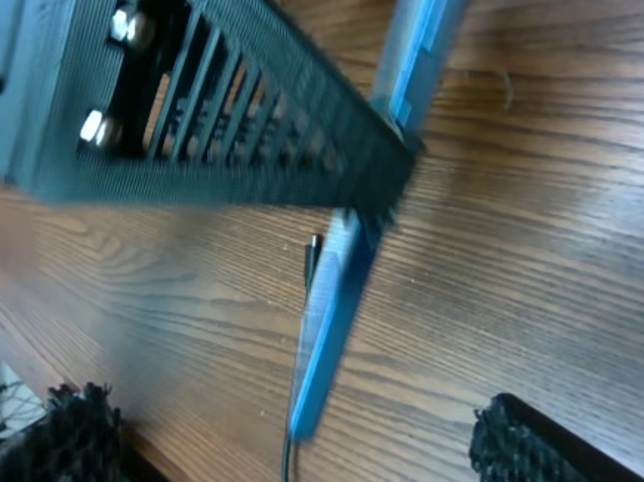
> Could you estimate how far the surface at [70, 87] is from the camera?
0.085 meters
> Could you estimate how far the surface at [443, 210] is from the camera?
0.242 meters
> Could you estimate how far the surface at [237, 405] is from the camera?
0.358 meters
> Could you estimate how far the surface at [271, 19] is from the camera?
0.088 meters
